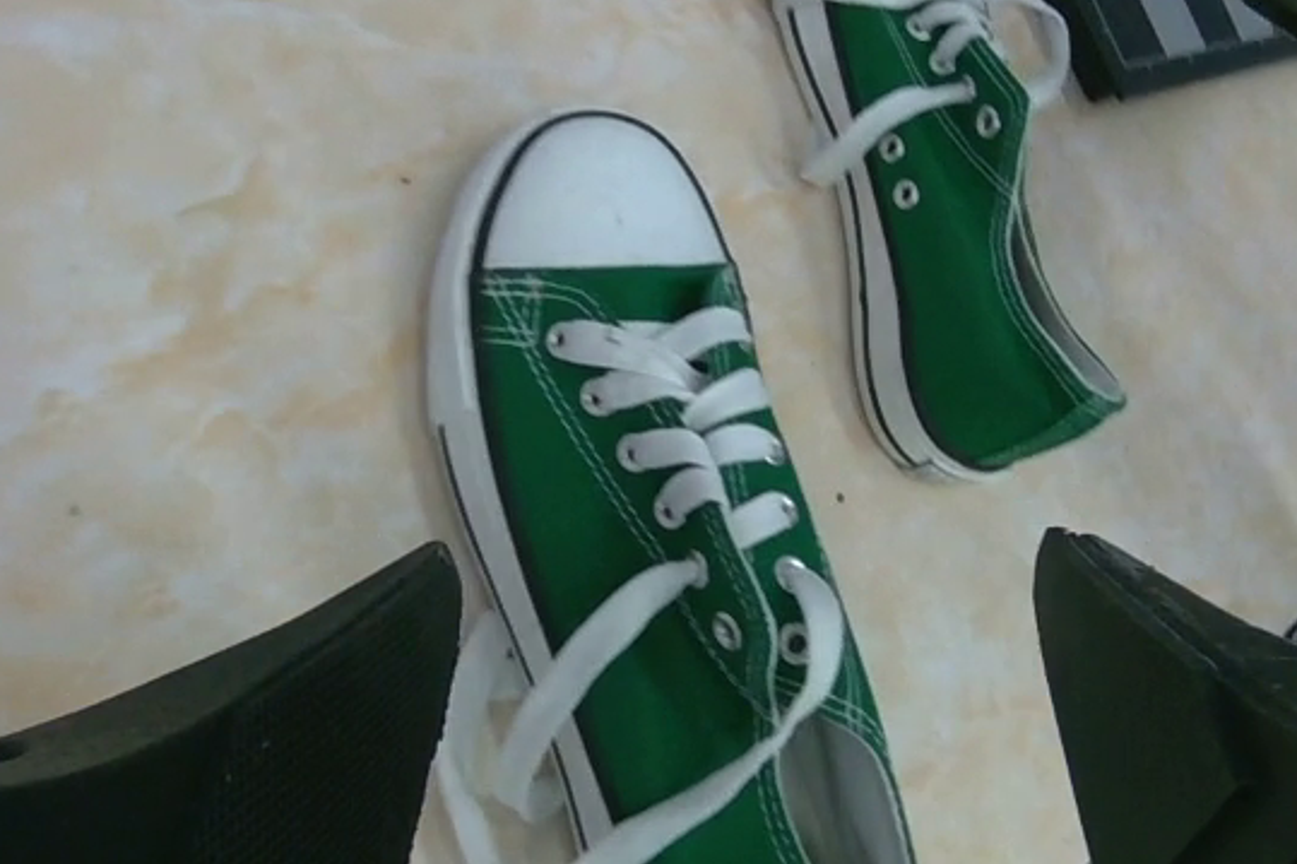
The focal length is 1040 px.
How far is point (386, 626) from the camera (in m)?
0.108
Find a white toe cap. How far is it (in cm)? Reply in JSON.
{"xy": [597, 203], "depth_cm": 28.0}
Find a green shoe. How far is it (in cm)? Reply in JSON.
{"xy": [696, 708], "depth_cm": 25.2}
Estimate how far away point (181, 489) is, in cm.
24.8
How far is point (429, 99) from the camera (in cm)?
30.9
